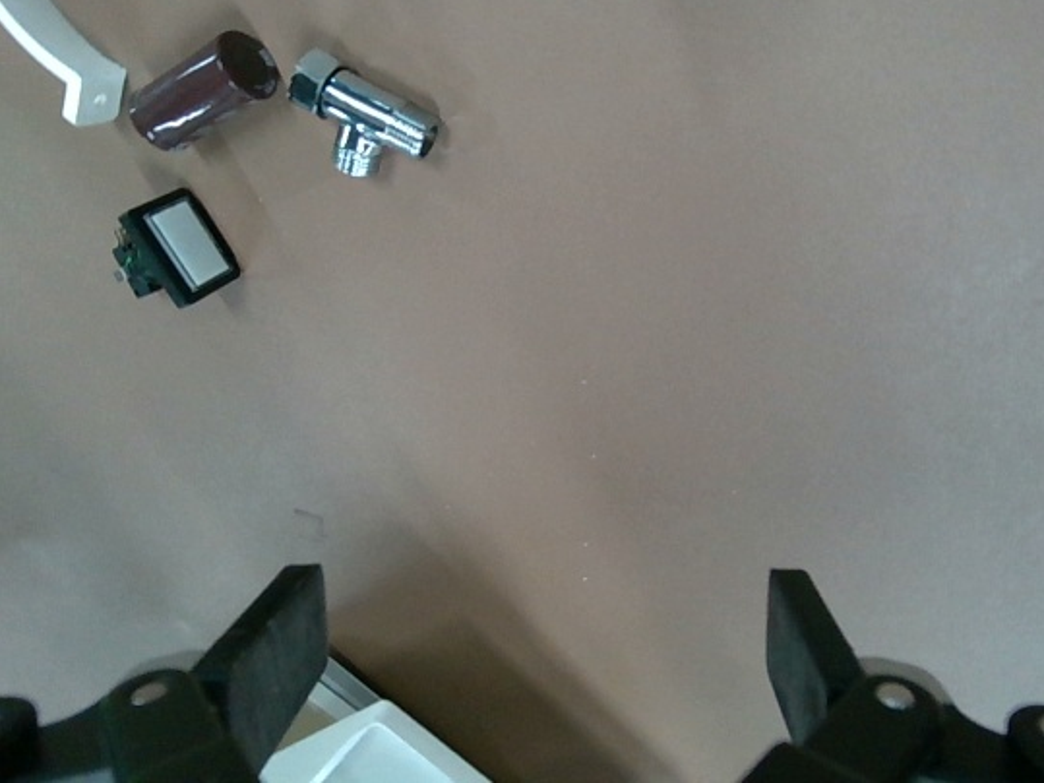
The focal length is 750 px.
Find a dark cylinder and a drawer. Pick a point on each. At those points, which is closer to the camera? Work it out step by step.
Dark cylinder: at (206, 90), depth ≈ 30.2 cm
Drawer: at (384, 751), depth ≈ 36.3 cm
Compare the depths: 30.2 < 36.3
Answer: dark cylinder
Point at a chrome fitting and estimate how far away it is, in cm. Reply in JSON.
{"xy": [365, 115], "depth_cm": 29.7}
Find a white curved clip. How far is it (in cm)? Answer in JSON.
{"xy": [35, 28], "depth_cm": 32.3}
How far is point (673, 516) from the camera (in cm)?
37.3
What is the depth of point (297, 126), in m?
0.329
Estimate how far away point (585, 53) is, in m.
0.280
